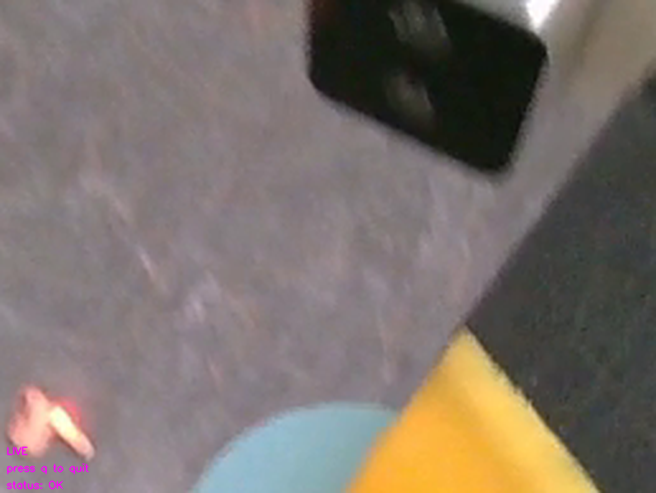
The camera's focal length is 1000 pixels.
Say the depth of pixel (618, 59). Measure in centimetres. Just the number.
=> 16.3
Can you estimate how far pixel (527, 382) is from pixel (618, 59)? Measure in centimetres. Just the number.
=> 8.5
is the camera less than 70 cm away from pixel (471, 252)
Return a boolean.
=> True
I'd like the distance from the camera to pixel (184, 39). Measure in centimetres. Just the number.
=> 51.8
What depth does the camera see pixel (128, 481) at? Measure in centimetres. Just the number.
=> 37.9
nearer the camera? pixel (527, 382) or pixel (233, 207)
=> pixel (527, 382)
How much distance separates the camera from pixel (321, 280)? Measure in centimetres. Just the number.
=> 47.4
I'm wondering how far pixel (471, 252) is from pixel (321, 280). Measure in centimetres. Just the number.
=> 9.2
